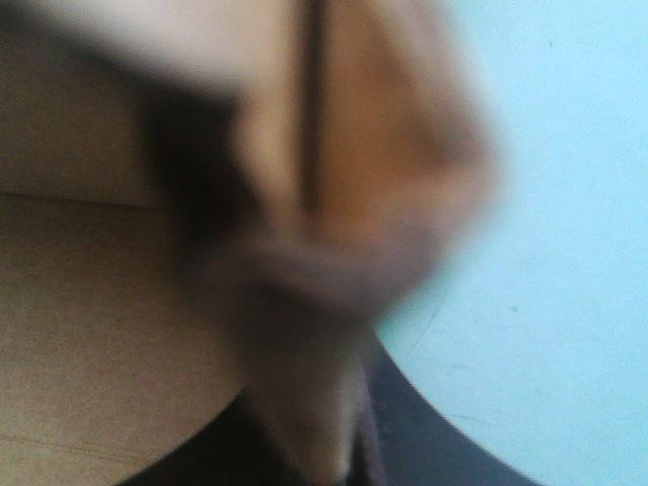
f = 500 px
In terms of distance to the camera, between point 529,150 and point 160,310 the larger belongs to point 529,150.
The distance between the camera and point 548,207 comes out to 0.262 m.
The camera sees point 43,232 at a depth of 0.260 m.
Measured point to point, point 142,183 and point 43,232 are 0.058 m apart.
The segment joining point 529,150 and point 554,424 has a length of 0.141 m.
